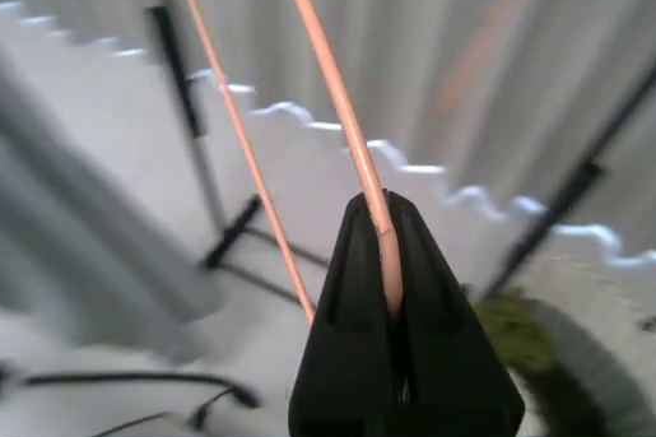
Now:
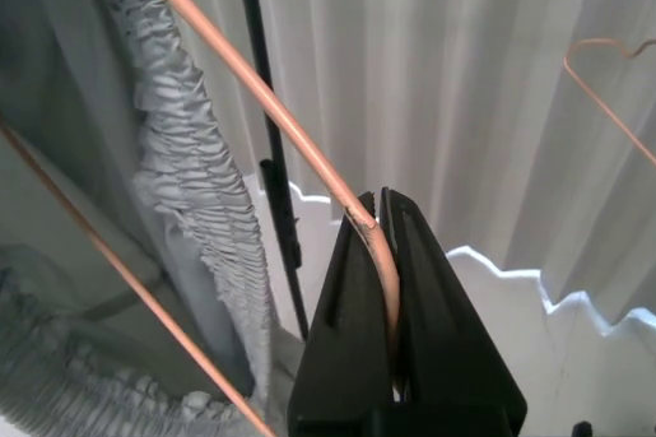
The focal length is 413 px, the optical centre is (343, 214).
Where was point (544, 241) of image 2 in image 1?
[446, 135]
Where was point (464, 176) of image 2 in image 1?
[375, 67]
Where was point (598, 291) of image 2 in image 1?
[488, 182]
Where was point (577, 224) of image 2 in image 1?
[473, 116]
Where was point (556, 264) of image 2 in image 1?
[452, 160]
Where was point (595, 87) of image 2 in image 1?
out of view
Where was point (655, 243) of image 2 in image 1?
[535, 133]
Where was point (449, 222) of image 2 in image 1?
[361, 116]
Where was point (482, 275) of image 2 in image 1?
[390, 169]
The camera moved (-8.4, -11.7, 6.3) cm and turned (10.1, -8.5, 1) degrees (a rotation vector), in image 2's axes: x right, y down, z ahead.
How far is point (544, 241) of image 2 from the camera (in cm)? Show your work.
In image 1: (446, 135)
Lens distortion: small
Without the rotation = (446, 135) rotated by (-10.1, 8.5, -1) degrees = (511, 204)
Shift in y = 204 − 241 = -37 px
Pixels from centre = 204 − 214 = -10 px
Depth = (focal length × move down − pixels from centre × move ahead) ÷ shift = (413 × (-11.7) − (-10) × 6.3) ÷ (-37) = (-4832.1 − (-63)) ÷ (-37) = -4769.1 ÷ (-37) = 128.9 cm
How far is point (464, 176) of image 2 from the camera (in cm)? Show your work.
In image 1: (375, 67)
Lens distortion: small
Without the rotation = (375, 67) rotated by (-10.1, 8.5, -1) degrees = (433, 142)
Shift in y = 142 − 176 = -34 px
Pixels from centre = 142 − 214 = -72 px
Depth = (focal length × move down − pixels from centre × move ahead) ÷ shift = (413 × (-11.7) − (-72) × 6.3) ÷ (-34) = (-4832.1 − (-453.6)) ÷ (-34) = -4378.5 ÷ (-34) = 128.8 cm
